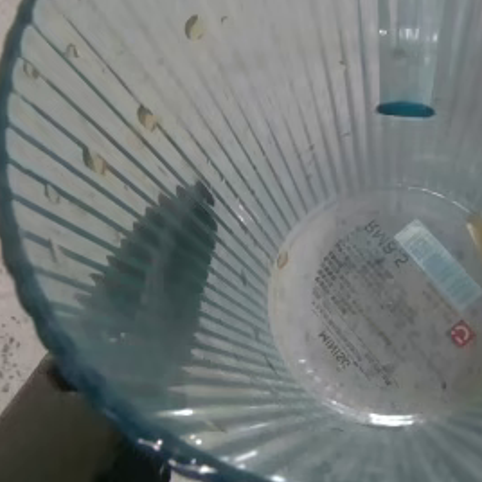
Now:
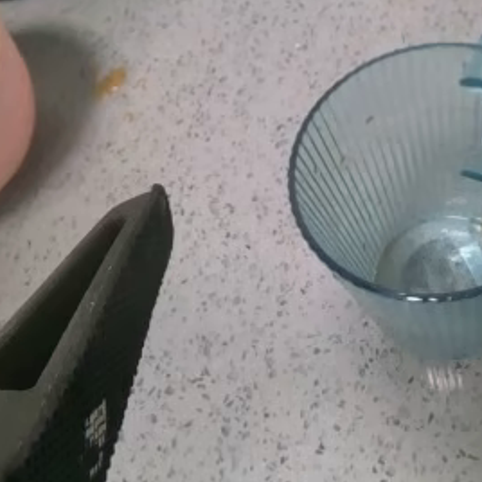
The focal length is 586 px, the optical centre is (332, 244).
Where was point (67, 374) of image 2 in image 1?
on the gripper
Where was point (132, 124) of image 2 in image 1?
out of view
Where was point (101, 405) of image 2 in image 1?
on the gripper
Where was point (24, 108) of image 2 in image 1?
out of view
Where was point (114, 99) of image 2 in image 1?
out of view
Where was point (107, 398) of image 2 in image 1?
on the gripper
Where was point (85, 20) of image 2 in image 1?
out of view
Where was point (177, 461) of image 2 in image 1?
out of view
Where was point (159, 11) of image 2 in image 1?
out of view
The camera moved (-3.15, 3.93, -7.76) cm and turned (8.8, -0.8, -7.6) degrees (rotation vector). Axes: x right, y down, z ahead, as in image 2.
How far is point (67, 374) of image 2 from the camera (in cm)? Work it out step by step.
In image 1: it moves with the camera, so can't triangulate
Depth by eye ≈ 7.9 cm
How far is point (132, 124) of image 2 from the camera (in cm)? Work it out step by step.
In image 1: out of view, so can't triangulate
Depth by eye ≈ 34.3 cm
